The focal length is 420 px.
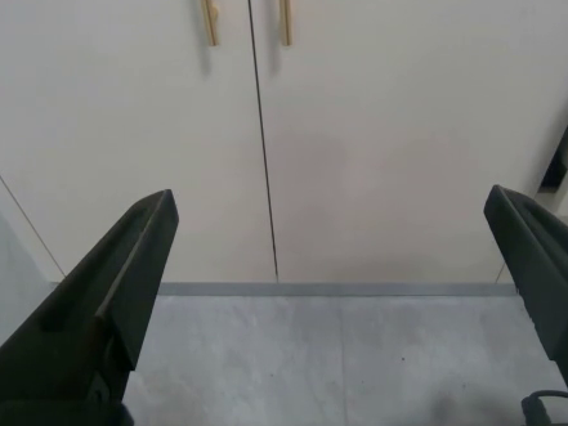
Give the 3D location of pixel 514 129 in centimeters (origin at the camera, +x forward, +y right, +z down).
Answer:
(53.1, 29.9, -10.9)

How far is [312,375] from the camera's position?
2.418 feet

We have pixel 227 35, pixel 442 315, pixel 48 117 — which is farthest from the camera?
pixel 442 315

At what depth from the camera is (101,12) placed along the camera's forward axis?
45.6cm

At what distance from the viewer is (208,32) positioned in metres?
0.454

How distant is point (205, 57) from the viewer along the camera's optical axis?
0.484 metres

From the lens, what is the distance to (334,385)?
0.722 metres

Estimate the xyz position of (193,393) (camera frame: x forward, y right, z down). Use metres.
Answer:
(0.725, -0.155, 0.312)

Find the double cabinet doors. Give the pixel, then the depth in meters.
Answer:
[265,112], 0.529 meters

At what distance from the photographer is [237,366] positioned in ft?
2.477

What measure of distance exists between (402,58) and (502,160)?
0.216 m

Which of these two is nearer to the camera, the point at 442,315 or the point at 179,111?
the point at 179,111

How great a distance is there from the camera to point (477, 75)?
483 millimetres

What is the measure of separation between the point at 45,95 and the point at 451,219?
587mm

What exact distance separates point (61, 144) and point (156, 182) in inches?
5.16

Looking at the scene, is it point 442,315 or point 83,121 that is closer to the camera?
point 83,121

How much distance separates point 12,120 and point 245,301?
1.641 ft

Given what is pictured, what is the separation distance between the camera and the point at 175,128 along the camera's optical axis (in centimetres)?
55.0
